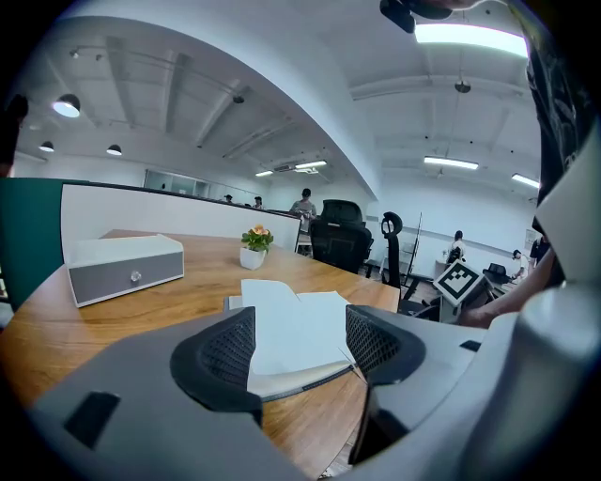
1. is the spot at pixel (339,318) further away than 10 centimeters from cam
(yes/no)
Yes
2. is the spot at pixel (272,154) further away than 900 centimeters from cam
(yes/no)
No
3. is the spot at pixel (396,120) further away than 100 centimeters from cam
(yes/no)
Yes
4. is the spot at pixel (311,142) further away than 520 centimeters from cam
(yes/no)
No
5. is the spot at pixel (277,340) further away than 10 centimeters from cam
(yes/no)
Yes
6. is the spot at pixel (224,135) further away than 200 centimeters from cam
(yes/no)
Yes
